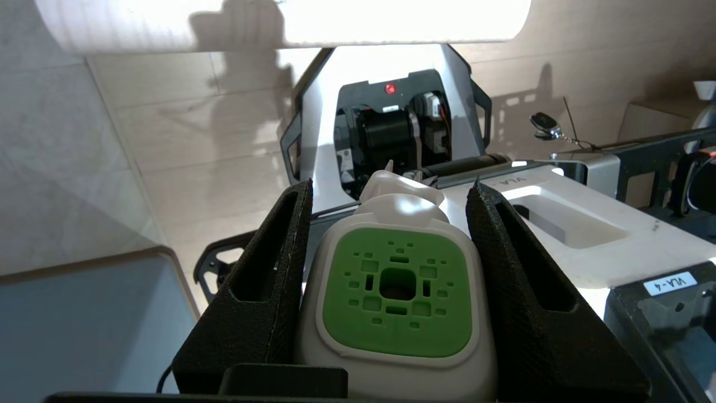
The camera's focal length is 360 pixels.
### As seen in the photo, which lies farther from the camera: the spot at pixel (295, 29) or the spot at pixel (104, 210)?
The spot at pixel (104, 210)

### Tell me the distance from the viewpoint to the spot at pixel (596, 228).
About 334 millimeters

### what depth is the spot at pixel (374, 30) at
About 372 millimeters

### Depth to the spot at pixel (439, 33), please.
About 389 millimeters

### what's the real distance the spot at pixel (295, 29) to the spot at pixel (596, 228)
About 343 millimeters

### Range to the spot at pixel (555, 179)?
About 411 millimeters

